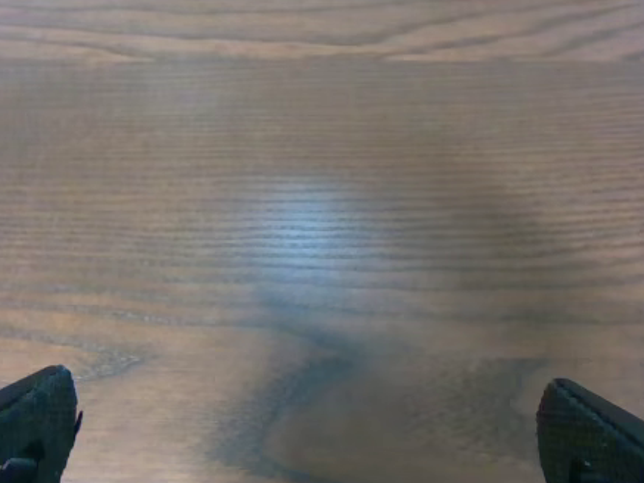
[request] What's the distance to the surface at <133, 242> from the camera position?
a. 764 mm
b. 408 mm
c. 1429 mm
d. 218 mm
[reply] d.
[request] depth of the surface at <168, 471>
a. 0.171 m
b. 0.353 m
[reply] a.
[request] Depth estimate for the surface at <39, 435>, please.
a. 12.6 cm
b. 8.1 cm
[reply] b.
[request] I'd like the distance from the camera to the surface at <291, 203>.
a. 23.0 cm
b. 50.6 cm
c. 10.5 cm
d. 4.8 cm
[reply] a.
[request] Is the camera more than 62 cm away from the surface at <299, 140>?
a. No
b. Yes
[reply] a.
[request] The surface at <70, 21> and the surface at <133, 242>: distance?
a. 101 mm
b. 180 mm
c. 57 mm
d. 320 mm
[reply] b.
